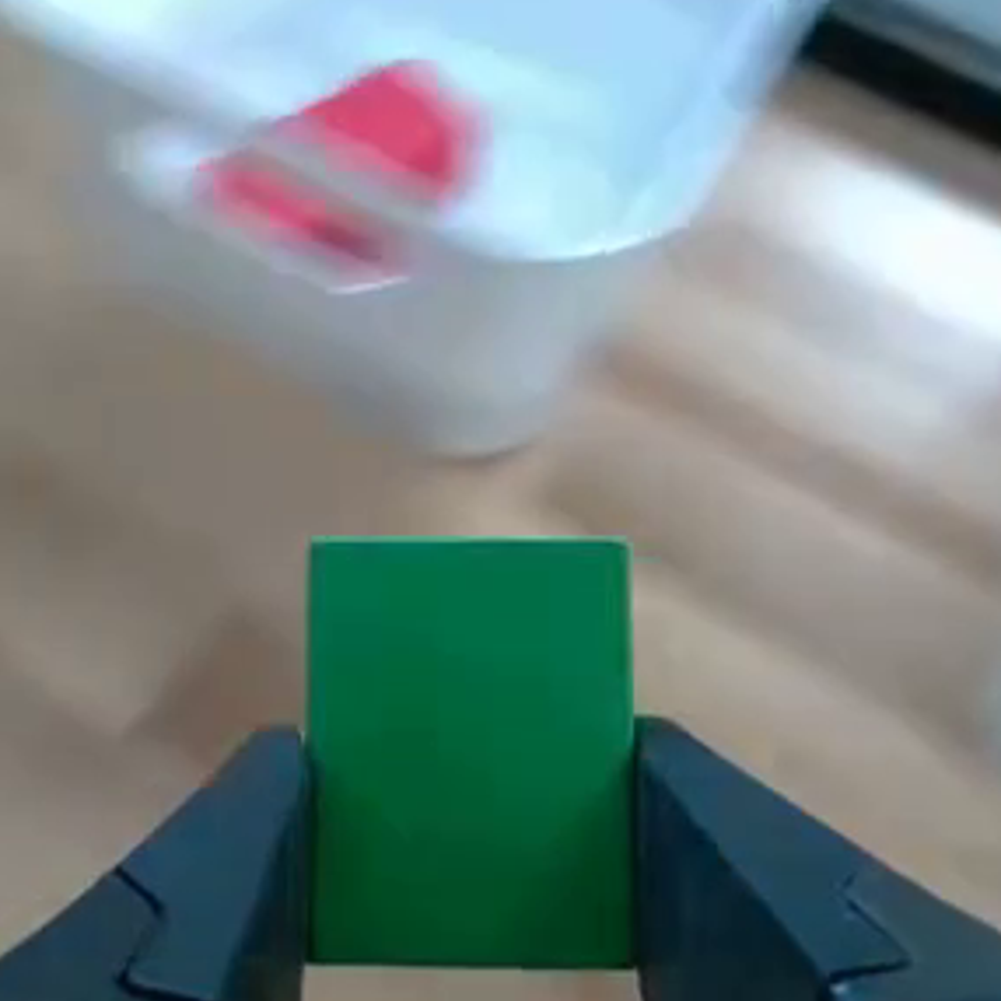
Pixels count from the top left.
breadth of the green block at column 470, row 628 (inches): 1.1
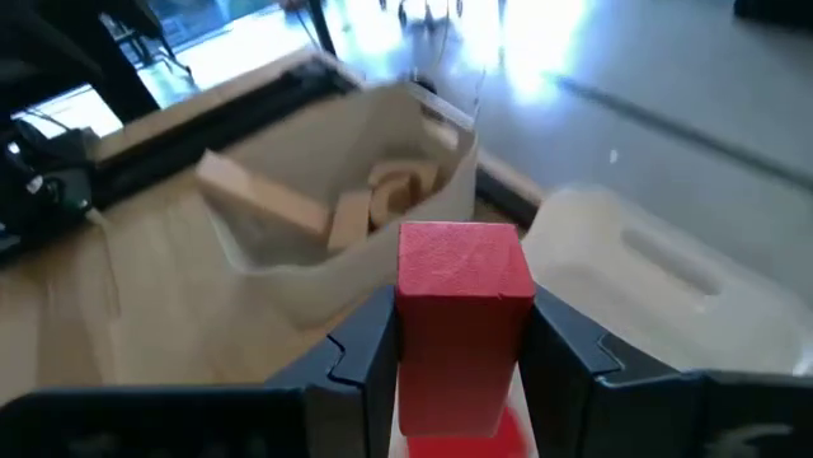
breadth of the long plain-wood block at column 267, row 197 (inches): 1.2
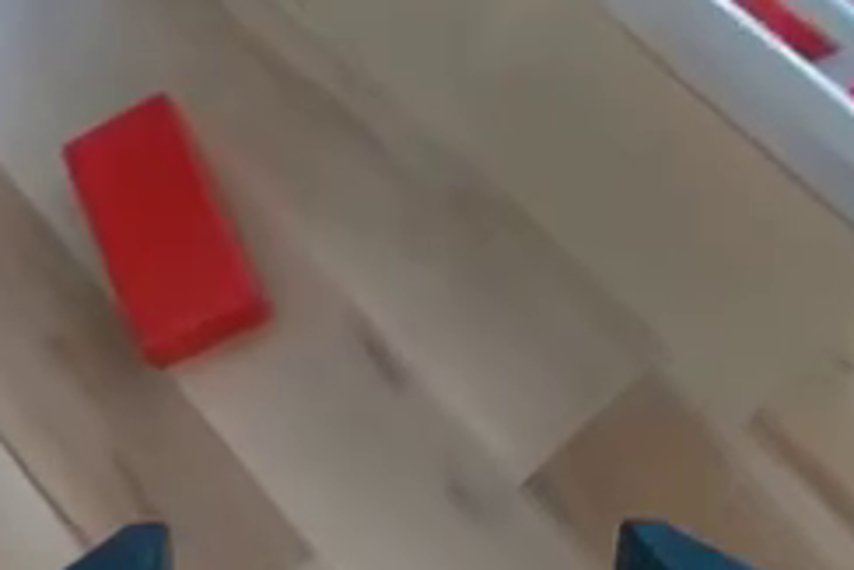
breadth of the red block at column 180, row 267 (inches): 1.2
